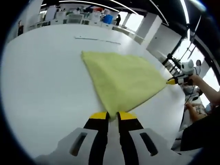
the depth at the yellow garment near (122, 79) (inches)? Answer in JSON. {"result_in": 7.7}
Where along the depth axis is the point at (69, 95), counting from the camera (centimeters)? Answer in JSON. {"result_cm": 11.7}
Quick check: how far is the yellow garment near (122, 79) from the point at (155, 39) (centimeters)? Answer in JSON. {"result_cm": 529.6}
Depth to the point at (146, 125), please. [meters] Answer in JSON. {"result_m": 0.128}
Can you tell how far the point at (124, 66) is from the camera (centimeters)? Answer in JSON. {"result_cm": 24.2}
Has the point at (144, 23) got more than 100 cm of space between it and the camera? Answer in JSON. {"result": true}
